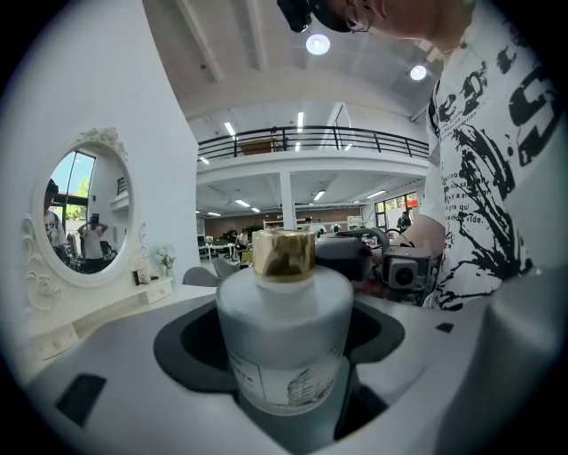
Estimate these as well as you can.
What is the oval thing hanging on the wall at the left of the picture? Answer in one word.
Mirror
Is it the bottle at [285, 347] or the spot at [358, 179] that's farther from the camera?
I think the spot at [358, 179].
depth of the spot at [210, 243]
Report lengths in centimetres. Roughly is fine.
Approximately 574 cm.
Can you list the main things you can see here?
Bottle, mirror, person, flowers, railing, ceiling lights
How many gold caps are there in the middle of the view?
There is one gold cap.
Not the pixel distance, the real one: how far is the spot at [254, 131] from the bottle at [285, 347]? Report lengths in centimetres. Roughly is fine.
roughly 412 cm
